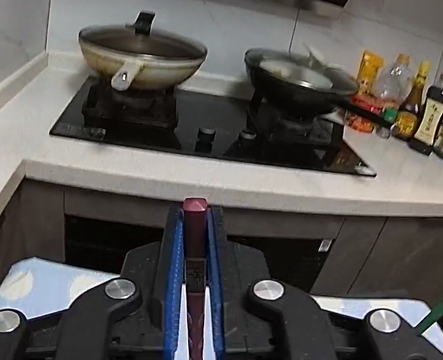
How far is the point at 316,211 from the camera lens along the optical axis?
76.0 cm

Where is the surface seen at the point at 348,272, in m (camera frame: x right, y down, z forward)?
(0.323, 0.243, 0.907)

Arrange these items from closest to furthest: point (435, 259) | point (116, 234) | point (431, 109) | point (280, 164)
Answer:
1. point (116, 234)
2. point (280, 164)
3. point (435, 259)
4. point (431, 109)

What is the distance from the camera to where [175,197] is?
695mm

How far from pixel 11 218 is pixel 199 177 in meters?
0.361

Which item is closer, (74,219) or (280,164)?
(74,219)

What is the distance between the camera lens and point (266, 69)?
0.885m

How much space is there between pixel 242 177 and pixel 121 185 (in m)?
0.235

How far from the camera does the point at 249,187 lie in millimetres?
716

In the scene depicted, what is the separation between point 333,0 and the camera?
40.32 inches

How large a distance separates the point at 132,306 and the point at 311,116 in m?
0.947

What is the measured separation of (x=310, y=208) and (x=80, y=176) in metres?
0.451

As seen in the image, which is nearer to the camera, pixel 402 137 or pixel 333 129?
pixel 333 129

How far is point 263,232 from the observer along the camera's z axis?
785 mm

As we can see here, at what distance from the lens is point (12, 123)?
70.7 centimetres

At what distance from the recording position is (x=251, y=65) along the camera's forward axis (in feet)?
2.984

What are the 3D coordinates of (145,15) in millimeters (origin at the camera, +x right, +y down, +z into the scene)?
(-176, -381, 805)
